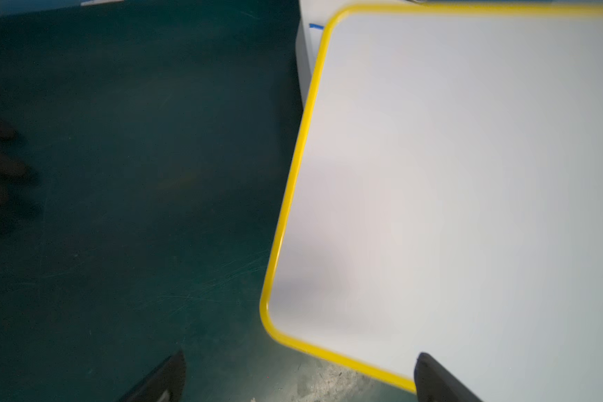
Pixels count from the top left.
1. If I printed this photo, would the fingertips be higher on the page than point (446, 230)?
no
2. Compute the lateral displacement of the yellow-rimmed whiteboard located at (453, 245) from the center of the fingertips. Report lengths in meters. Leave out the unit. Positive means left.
-0.100
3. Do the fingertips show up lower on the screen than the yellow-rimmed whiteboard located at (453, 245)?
yes
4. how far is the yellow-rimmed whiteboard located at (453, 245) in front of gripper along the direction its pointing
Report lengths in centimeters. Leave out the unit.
6.5
